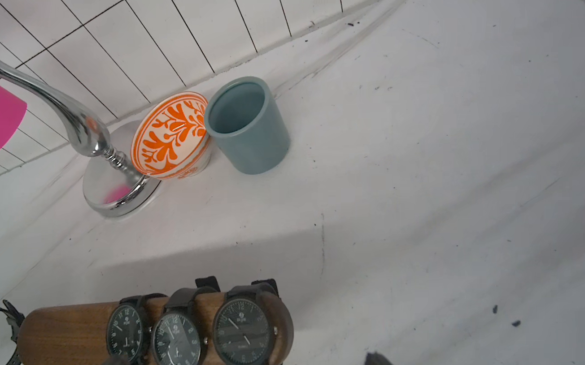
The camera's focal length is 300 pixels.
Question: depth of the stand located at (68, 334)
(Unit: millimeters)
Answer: Roughly 222 mm.

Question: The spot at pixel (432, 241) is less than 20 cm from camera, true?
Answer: No.

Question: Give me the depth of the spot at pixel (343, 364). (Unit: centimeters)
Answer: It's roughly 23.7 cm from the lens.

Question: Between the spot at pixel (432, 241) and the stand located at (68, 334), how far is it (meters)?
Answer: Looks like 0.313 m.

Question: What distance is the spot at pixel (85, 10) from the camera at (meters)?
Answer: Roughly 0.393 m.

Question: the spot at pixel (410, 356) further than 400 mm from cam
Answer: No.

